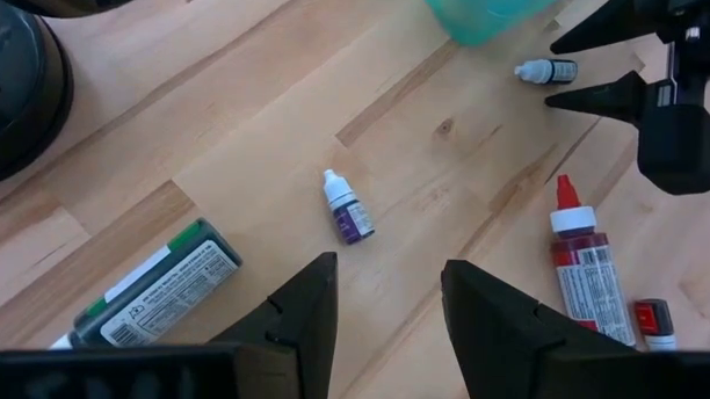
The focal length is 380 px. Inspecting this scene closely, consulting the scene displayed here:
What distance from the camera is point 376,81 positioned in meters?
0.268

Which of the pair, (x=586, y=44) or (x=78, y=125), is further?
(x=586, y=44)

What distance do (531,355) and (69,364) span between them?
0.063 m

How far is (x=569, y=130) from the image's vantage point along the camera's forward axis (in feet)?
0.969

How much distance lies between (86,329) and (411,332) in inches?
6.75

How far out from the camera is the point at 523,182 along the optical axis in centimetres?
27.6

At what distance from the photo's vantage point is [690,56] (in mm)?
212

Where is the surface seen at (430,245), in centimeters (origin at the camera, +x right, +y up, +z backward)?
(5.1, -3.1, -24.9)

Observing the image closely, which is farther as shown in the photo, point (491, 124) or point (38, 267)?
point (491, 124)

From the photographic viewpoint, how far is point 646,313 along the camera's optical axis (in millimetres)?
264

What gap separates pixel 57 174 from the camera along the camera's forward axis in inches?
8.34

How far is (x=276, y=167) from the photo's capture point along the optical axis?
0.239 metres

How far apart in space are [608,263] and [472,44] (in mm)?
186

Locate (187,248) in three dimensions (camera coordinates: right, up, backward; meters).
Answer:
(-0.083, -0.024, -0.186)

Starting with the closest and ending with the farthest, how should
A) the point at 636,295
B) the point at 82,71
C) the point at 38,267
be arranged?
the point at 38,267 < the point at 82,71 < the point at 636,295

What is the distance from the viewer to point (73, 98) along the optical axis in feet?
0.730

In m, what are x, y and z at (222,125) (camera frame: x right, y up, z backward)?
(-0.083, 0.046, -0.238)

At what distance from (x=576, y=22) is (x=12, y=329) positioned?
44.7cm

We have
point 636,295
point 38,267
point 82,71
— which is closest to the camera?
point 38,267

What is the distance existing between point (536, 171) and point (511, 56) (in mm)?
96

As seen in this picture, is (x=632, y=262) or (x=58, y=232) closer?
(x=58, y=232)

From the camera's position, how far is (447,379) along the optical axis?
9.11 inches

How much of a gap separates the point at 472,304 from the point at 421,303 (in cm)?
16.2
